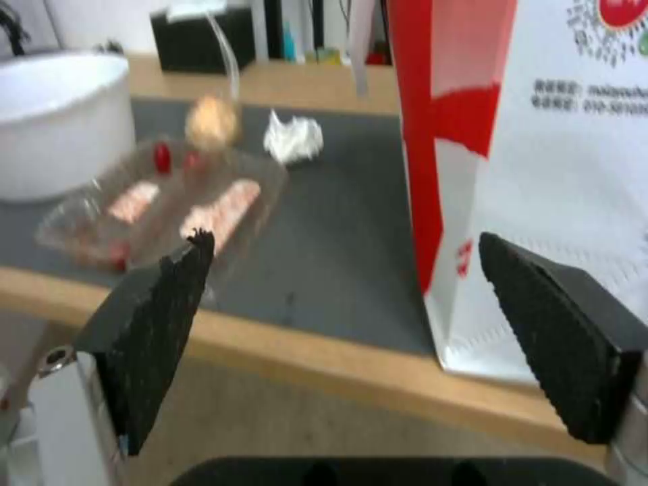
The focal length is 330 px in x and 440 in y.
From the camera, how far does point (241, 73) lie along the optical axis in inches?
29.93

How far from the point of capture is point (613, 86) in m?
0.161

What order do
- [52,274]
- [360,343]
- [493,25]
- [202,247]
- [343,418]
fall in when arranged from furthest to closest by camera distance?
[343,418] → [52,274] → [360,343] → [493,25] → [202,247]

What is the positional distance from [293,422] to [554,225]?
40.53 inches

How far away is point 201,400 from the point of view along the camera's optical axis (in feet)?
3.652

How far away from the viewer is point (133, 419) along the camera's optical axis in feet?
0.246

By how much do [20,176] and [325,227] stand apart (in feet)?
1.256

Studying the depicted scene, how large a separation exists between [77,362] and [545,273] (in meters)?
0.118

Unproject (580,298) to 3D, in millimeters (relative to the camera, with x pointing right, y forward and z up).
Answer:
(66, 84, -11)

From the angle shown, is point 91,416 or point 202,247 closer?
point 91,416

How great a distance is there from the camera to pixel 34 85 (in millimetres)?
529

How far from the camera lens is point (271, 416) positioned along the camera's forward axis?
1093 mm

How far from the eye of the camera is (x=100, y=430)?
62mm

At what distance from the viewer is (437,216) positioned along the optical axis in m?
0.230

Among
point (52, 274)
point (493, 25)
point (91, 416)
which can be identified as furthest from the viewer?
point (52, 274)

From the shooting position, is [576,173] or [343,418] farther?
[343,418]

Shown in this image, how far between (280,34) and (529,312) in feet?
3.556

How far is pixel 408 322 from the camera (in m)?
0.295

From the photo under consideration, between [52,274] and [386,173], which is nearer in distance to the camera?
[52,274]

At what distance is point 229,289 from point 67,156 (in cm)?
28.0

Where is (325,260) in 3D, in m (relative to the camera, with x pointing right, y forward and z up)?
(0.000, 0.351, -0.014)

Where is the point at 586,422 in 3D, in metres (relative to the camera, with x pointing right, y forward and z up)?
(0.063, 0.078, -0.033)

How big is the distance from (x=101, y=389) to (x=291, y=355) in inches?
8.45
